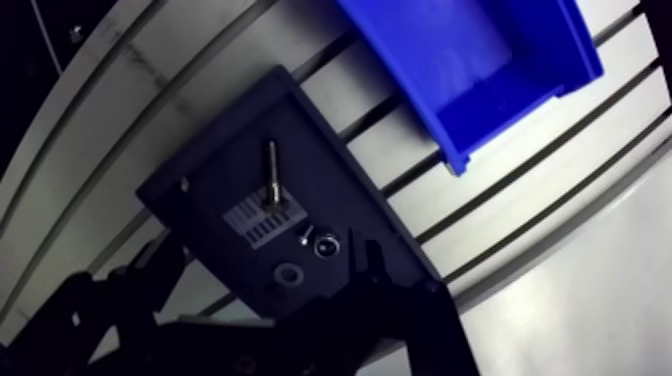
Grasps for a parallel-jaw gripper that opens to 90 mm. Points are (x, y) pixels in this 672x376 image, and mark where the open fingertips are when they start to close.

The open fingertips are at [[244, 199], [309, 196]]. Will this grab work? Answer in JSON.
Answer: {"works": true}

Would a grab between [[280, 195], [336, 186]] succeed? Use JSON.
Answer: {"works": false, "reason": "finger_hits_object"}

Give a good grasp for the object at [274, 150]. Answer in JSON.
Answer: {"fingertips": [[246, 193], [301, 185]]}

